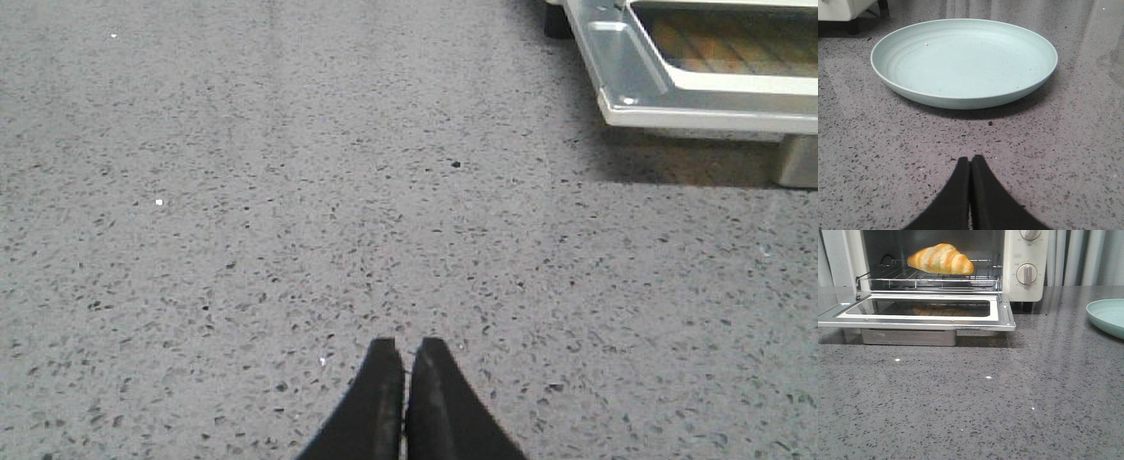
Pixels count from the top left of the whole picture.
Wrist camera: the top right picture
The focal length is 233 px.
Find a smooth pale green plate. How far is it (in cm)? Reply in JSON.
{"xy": [964, 62], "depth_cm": 28.6}
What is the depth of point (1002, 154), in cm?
17.8
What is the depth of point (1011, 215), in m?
0.07
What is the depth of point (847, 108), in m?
0.22
